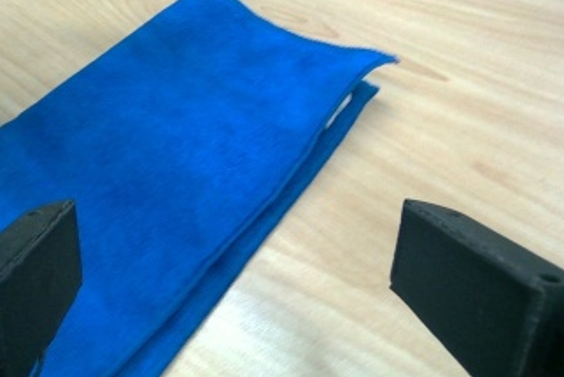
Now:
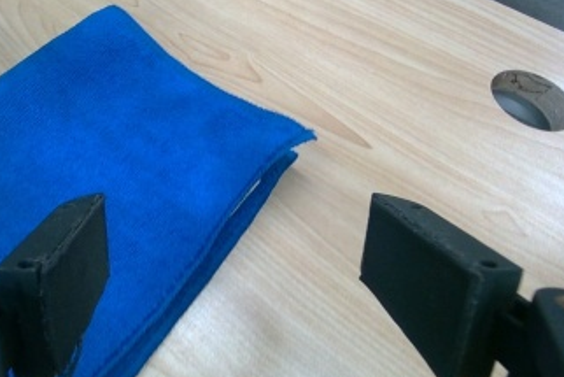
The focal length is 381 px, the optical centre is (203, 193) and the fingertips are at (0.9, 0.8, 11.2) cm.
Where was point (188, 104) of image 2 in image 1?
[278, 52]
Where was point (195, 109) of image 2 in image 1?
[284, 55]
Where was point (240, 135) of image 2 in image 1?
[327, 69]
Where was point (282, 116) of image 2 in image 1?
[364, 49]
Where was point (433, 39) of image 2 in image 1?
out of view
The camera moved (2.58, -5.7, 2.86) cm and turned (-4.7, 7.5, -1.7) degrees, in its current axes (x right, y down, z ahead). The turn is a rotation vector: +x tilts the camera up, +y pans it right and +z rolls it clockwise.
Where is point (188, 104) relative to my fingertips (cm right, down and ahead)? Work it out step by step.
In image 1: (278, 52)
Lens distortion: small
Corrected for the turn = (278, 52) rotated by (4.7, -7.5, 1.7) degrees = (234, 20)
Shift in y = 20 − 104 = -84 px
Pixels from centre = 20 − 193 = -173 px
Depth = (focal length × move down − pixels from centre × move ahead) / shift = (381 × (-5.7) − (-173) × 2.86) / (-84) = (-2171.7 − (-494.78)) / (-84) = -1676.92 / (-84) = 20.0 cm
Right of the camera = (x − centre x) × depth / focal length = (188 − 203) × 20.0 / 381 = -0.8 cm
Down from the camera = (y − centre y) × depth / focal length = (104 − 193) × 20.0 / 381 = -4.7 cm
From the fingertips = (right, down, depth) − fingertips = (-0.8, -4.7, 20.0) − (0.9, 0.8, 11.2) = (-1.7, -5.5, 8.8) cm
Would closing now pinch that exact spot? no
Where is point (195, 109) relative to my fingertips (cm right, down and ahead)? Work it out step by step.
In image 1: (284, 55)
Lens distortion: small
Corrected for the turn = (284, 55) rotated by (4.7, -7.5, 1.7) degrees = (239, 23)
Shift in y = 23 − 109 = -86 px
Pixels from centre = 23 − 193 = -170 px
Depth = (focal length × move down − pixels from centre × move ahead) / shift = (381 × (-5.7) − (-170) × 2.86) / (-86) = (-2171.7 − (-486.2)) / (-86) = -1685.5 / (-86) = 19.6 cm
Right of the camera = (x − centre x) × depth / focal length = (195 − 203) × 19.6 / 381 = -0.4 cm
Down from the camera = (y − centre y) × depth / focal length = (109 − 193) × 19.6 / 381 = -4.3 cm
From the fingertips = (right, down, depth) − fingertips = (-0.4, -4.3, 19.6) − (0.9, 0.8, 11.2) = (-1.3, -5.1, 8.4) cm
Would closing now pinch that exact spot? no
